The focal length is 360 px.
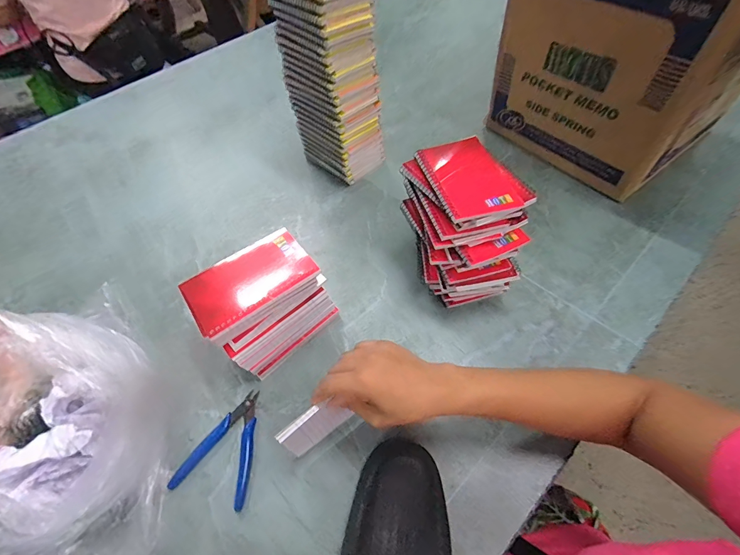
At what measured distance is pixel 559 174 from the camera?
0.624 m

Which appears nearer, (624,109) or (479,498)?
(479,498)

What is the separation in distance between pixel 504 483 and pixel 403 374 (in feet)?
0.604

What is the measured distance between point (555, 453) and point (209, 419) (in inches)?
15.76

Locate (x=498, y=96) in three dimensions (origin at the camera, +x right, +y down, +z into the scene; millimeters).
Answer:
(232, -327, 655)

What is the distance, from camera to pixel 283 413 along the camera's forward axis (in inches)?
17.35

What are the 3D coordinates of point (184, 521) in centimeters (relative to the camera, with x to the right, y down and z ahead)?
(-19.6, 25.7, 38.6)

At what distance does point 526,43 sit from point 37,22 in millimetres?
1642

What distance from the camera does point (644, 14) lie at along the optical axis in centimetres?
42.5

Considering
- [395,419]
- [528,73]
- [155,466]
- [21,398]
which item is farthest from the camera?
[528,73]

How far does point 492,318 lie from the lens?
1.600 ft

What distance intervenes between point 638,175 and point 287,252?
0.532m

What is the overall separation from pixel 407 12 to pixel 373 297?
0.992m

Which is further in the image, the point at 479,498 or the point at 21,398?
the point at 21,398

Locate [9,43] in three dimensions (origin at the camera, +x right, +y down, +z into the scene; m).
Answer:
(-1.403, -0.912, 1.432)

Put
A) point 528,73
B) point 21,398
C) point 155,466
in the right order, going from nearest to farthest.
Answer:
point 155,466 → point 21,398 → point 528,73

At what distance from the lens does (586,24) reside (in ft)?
1.553

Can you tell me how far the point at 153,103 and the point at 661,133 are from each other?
1.015 metres

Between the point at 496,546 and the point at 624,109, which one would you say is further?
the point at 624,109

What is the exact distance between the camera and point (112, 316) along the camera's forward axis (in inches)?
20.27

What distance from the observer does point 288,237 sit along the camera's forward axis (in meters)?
0.427

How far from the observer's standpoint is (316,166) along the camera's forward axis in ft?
2.276

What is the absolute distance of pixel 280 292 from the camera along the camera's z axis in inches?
15.28
